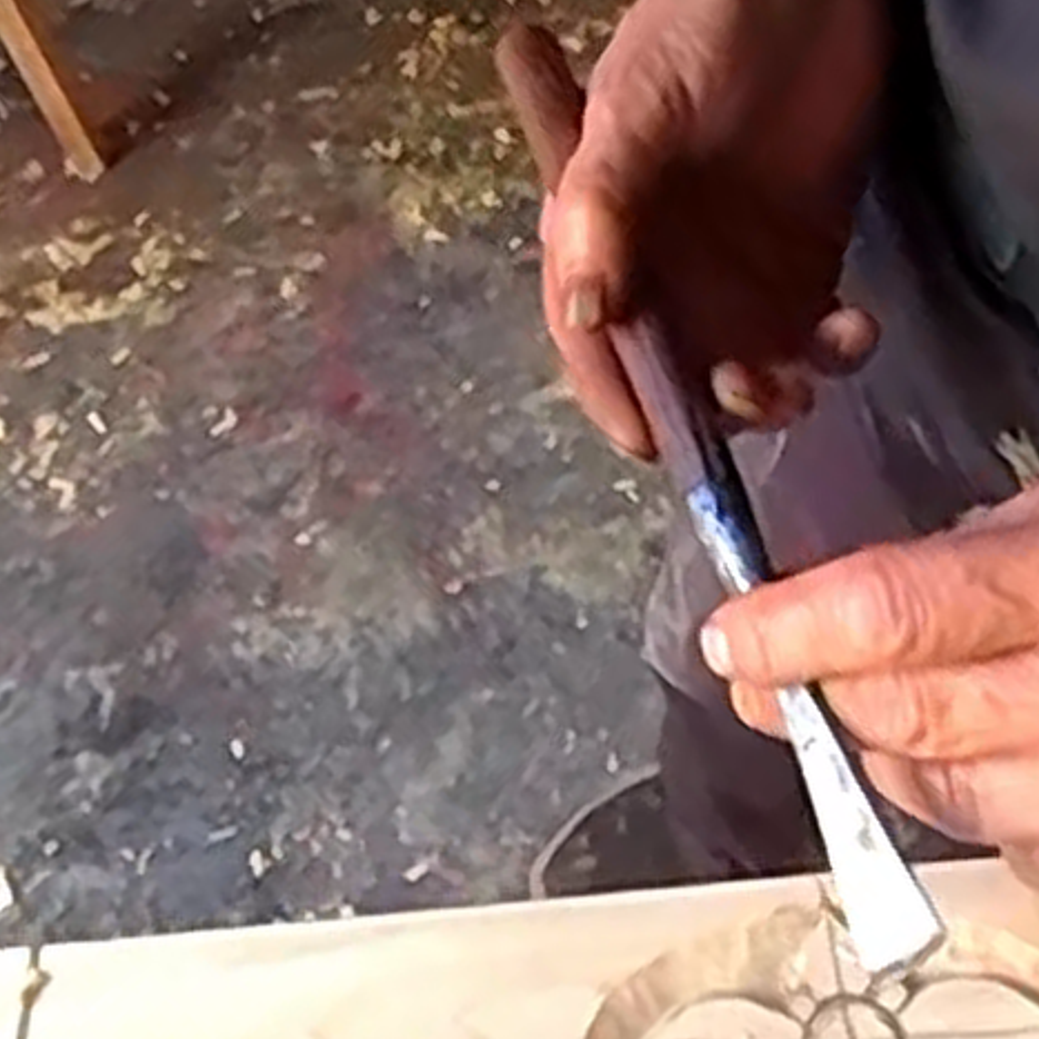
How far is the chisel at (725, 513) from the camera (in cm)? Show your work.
Edge pixels: (502, 37), (912, 966)
Real span ≈ 23.2 cm
Apparent span = √((912 − 502)² + (966 − 37)²) = 1015 px
Focal length ≈ 1570 px
Depth = focal length × real span / apparent span = 1570 × 23.2 / 1015 = 35.9 cm
